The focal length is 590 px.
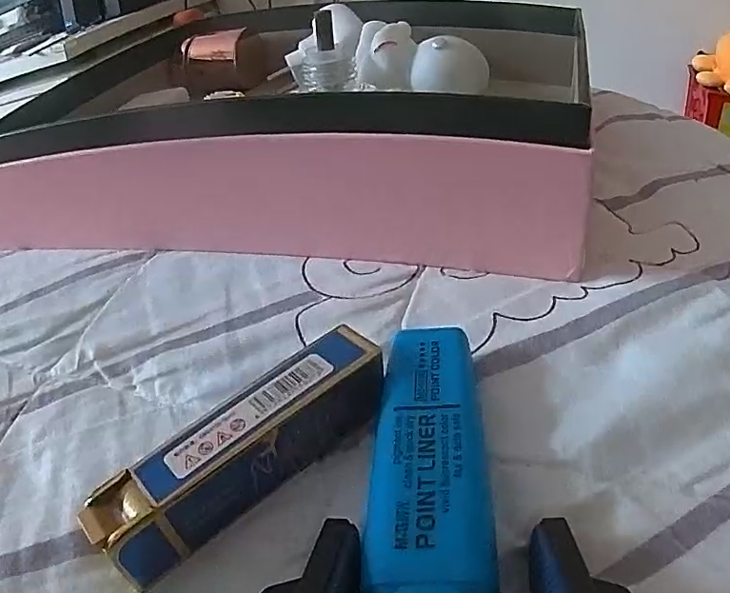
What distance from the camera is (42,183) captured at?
0.733 feet

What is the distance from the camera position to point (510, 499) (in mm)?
116

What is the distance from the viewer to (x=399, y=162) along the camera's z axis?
176 millimetres

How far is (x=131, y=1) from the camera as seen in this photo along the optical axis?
1054mm

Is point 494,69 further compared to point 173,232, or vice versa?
point 494,69

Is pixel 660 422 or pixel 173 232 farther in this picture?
pixel 173 232

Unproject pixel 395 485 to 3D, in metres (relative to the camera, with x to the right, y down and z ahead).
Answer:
(0.006, 0.036, 0.109)

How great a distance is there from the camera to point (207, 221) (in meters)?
0.210

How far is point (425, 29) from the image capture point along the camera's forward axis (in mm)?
360

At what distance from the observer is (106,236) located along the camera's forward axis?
229mm

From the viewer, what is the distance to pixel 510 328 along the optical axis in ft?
0.532

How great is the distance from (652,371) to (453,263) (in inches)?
2.91

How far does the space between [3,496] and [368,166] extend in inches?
5.63

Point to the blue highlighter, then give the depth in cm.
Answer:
(429,540), 9.7 cm

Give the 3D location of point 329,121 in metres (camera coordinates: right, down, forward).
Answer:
(-0.012, -0.054, 0.176)

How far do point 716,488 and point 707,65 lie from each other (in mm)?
1123

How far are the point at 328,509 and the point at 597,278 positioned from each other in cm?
11.3

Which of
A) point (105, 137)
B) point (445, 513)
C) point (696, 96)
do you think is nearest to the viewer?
point (445, 513)
